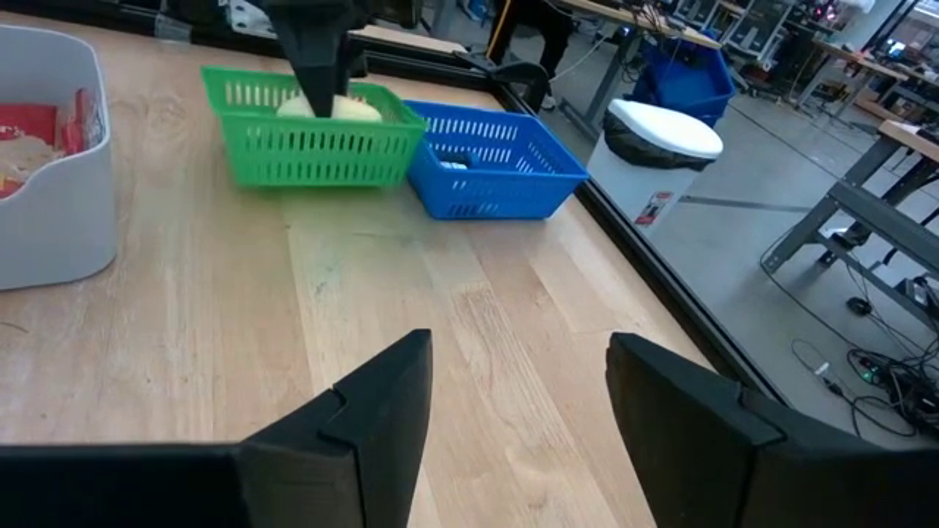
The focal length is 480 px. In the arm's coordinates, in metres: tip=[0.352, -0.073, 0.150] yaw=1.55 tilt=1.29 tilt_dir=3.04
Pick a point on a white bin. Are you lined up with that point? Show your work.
White bin: at (56, 213)
Where the gripper would land if lowered vertically: below the picture
Error right in the picture ≈ -0.188 m
Error up in the picture ≈ 0.115 m
Picture right, in the arm's axes = (cos(yaw), sin(yaw)) = (cos(1.55), sin(1.55)) = (0.021, 1.000)
Picture up, in the arm's axes = (-sin(yaw), cos(yaw)) = (-1.000, 0.021)
Move = error right × picture right + error up × picture up = -0.188 × (0.021, 1.000) + 0.115 × (-1.000, 0.021) = (-0.119, -0.186) m
New position = tip + move = (0.352, -0.073) + (-0.119, -0.186) = (0.233, -0.259) m
Distance to move = √((-0.119)² + (-0.186)²) = 0.221 m
Lined up (within 0.02 m)? 0.221 ≥ 0.02, so no
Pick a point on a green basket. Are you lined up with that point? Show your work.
Green basket: at (288, 151)
Where the gripper would land if lowered vertically: below the picture
Error right in the picture ≈ -0.118 m
Error up in the picture ≈ 0.237 m
Picture right, in the arm's axes = (cos(yaw), sin(yaw)) = (cos(1.55), sin(1.55)) = (0.021, 1.000)
Picture up, in the arm's axes = (-sin(yaw), cos(yaw)) = (-1.000, 0.021)
Move = error right × picture right + error up × picture up = -0.118 × (0.021, 1.000) + 0.237 × (-1.000, 0.021) = (-0.239, -0.113) m
New position = tip + move = (0.352, -0.073) + (-0.239, -0.113) = (0.113, -0.186) m
Distance to move = √((-0.239)² + (-0.113)²) = 0.264 m
Lined up (within 0.02 m)? 0.264 ≥ 0.02, so no
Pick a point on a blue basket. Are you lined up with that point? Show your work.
Blue basket: at (523, 175)
Where the gripper would land if lowered vertically: below the picture
Error right in the picture ≈ 0.056 m
Error up in the picture ≈ 0.280 m
Picture right, in the arm's axes = (cos(yaw), sin(yaw)) = (cos(1.55), sin(1.55)) = (0.021, 1.000)
Picture up, in the arm's axes = (-sin(yaw), cos(yaw)) = (-1.000, 0.021)
Move = error right × picture right + error up × picture up = 0.056 × (0.021, 1.000) + 0.280 × (-1.000, 0.021) = (-0.279, 0.062) m
New position = tip + move = (0.352, -0.073) + (-0.279, 0.062) = (0.073, -0.011) m
Distance to move = √((-0.279)² + 0.062²) = 0.286 m
Lined up (within 0.02 m)? 0.286 ≥ 0.02, so no
